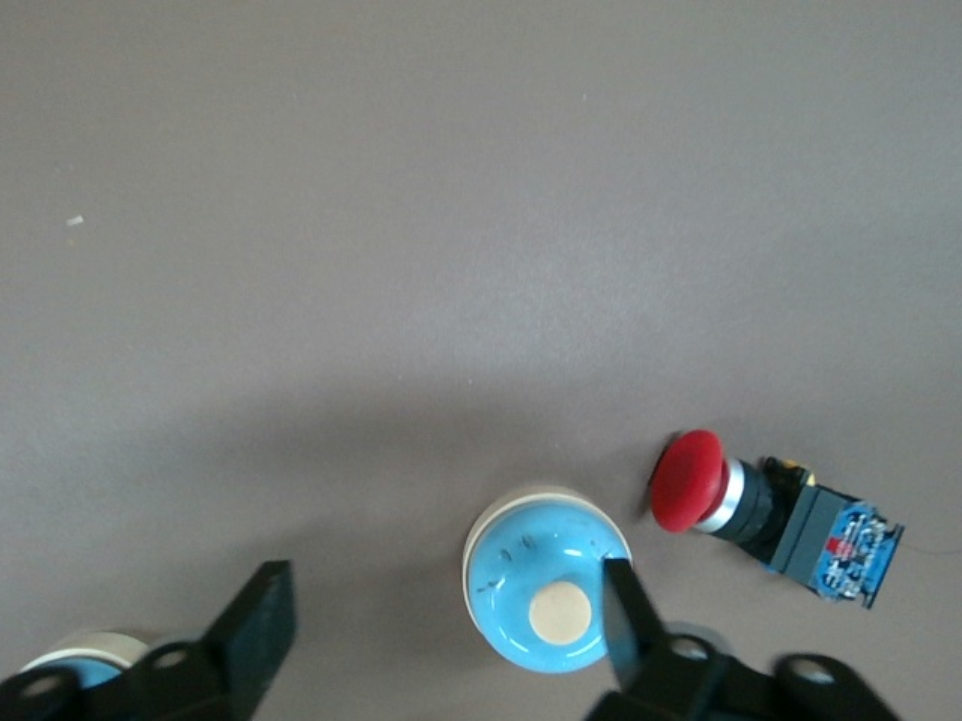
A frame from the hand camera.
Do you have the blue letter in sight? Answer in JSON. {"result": false}
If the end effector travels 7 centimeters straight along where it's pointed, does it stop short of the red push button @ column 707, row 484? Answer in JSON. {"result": false}
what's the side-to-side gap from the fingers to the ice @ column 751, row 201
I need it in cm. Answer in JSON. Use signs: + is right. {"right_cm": null}
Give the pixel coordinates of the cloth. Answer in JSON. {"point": null}
